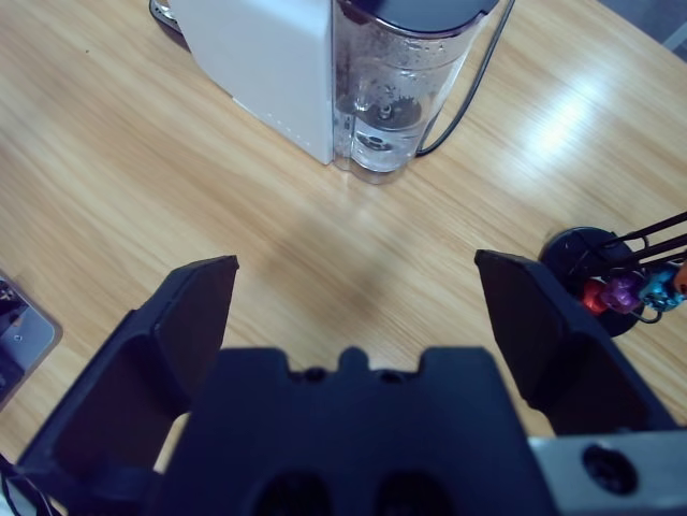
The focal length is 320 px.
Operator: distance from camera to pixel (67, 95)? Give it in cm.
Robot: Pixel (67, 95) is at a depth of 32.6cm.
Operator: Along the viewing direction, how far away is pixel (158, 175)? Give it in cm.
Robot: Seen from the camera, pixel (158, 175) lies at a depth of 31.4cm.
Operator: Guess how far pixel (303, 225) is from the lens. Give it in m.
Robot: From where the picture was taken, pixel (303, 225) is about 0.314m away.
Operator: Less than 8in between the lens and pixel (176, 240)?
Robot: no
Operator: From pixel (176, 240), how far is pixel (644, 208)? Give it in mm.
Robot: Going straight from pixel (176, 240) to pixel (644, 208) covers 490mm.
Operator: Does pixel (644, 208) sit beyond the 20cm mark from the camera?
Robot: yes
